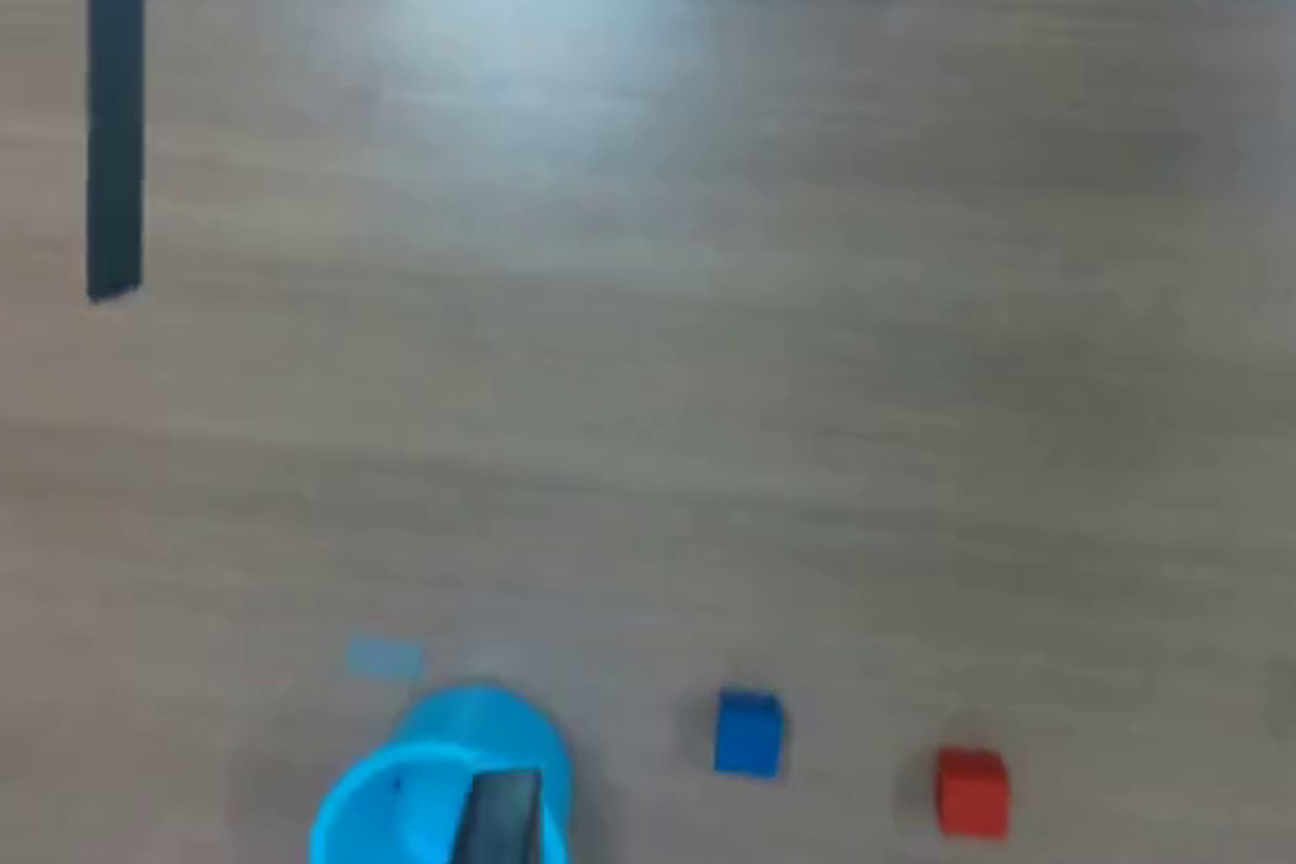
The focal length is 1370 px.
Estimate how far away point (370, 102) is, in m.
0.555
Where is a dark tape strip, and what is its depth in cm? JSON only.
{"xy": [115, 97], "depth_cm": 56.4}
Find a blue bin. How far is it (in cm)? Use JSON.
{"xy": [397, 802], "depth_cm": 59.6}
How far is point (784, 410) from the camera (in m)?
0.562
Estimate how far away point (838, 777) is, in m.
0.585
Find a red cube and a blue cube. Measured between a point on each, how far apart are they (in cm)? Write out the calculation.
Red cube: pixel (968, 790), depth ≈ 55.4 cm
Blue cube: pixel (750, 732), depth ≈ 55.8 cm
Difference across the image ≈ 8.9 cm
Depth difference = 55.8 − 55.4 = 0.4 cm
Total distance = √(difference across the image² + depth difference²) = √(8.9² + 0.4²) = 8.9 cm
